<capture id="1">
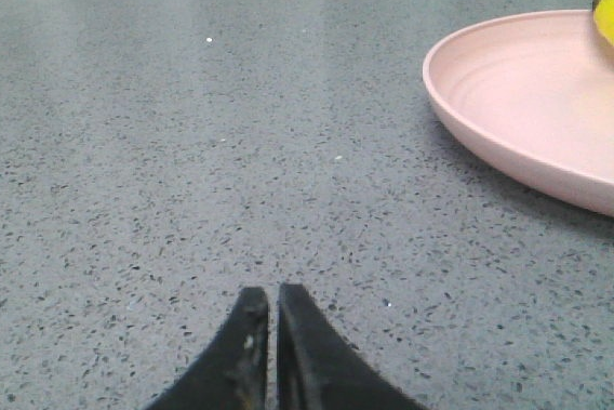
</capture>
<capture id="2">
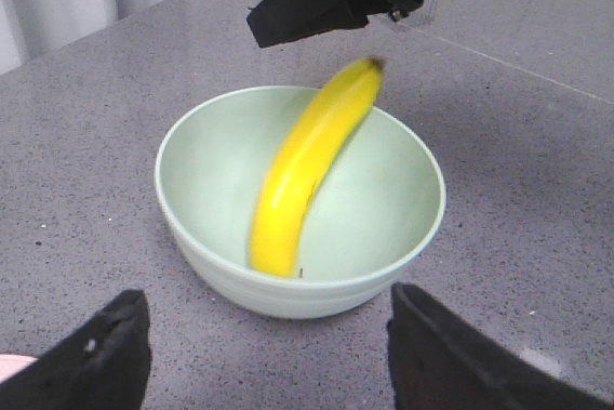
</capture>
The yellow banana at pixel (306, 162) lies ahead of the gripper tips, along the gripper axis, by 26.2 centimetres.
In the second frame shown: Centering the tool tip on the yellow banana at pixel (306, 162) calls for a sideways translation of 3.1 centimetres to the right.
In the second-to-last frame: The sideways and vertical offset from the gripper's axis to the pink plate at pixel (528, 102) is 13.9 centimetres to the right and 2.0 centimetres up.
